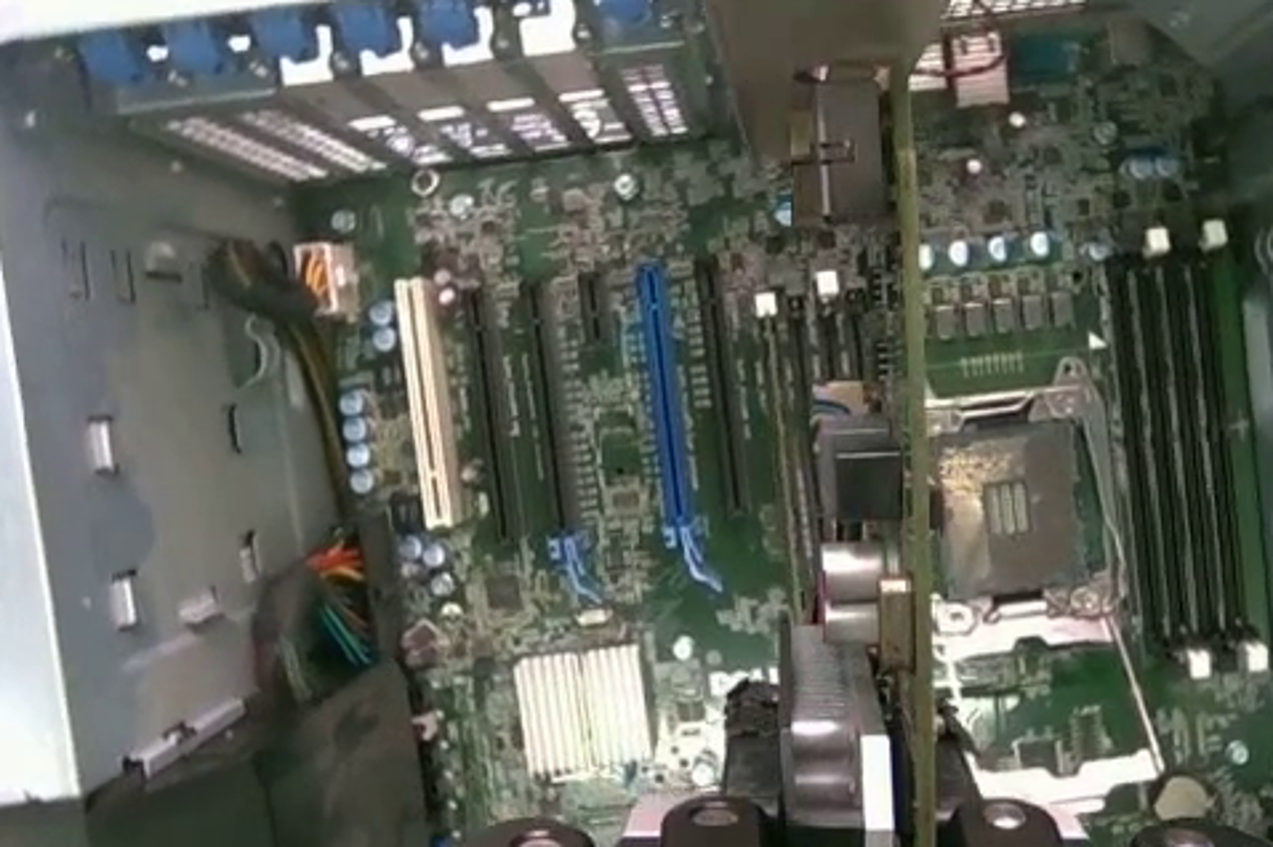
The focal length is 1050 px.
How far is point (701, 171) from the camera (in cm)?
36.9
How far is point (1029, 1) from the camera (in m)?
0.33
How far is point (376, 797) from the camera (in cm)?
31.9
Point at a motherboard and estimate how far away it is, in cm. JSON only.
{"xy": [597, 352], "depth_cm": 37.0}
